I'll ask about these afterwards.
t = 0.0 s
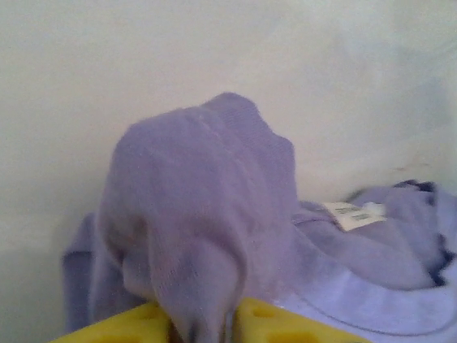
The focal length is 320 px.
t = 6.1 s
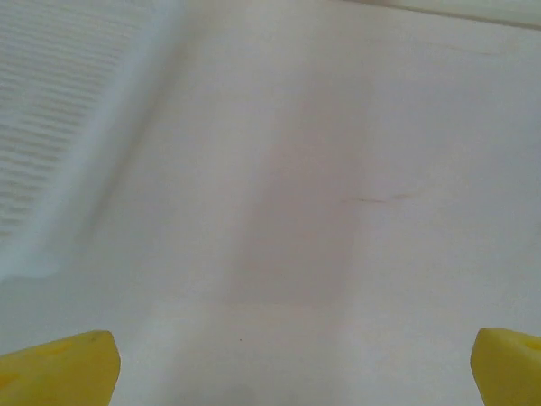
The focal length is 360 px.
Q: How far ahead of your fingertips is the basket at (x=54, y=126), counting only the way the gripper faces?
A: 0.222 m
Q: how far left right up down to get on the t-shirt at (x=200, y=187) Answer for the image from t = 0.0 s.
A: left by 0.002 m / up by 0.039 m
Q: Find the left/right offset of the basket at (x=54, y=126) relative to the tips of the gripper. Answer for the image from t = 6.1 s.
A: left by 0.197 m
